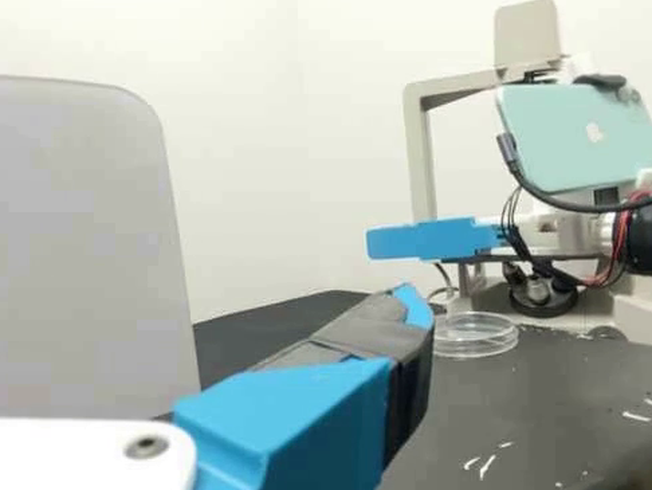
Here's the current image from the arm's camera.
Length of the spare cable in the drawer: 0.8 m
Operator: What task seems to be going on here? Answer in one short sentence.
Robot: You seem to be handling labware at a lab bench alongside another robot arm.
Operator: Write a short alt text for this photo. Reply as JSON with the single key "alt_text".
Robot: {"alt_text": "A blue and dark grey gripper finger in front of a black tabletop, with a robot arm carrying a mint green phone in the background"}
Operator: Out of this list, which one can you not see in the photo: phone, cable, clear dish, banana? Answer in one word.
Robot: Banana
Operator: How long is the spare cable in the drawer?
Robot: The spare cable in the drawer is 0.8 m long.
Operator: Find the distance between the point at pixel column 597, row 449 and the camera. Reply in plain English.
Robot: Approximately 0.318 metres.
Operator: Please tell me the depth of the spot at column 152, row 51 as seen from the camera. Reply in plain English.
Robot: About 1.050 metres.
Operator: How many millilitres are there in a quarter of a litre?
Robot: 250 millilitres
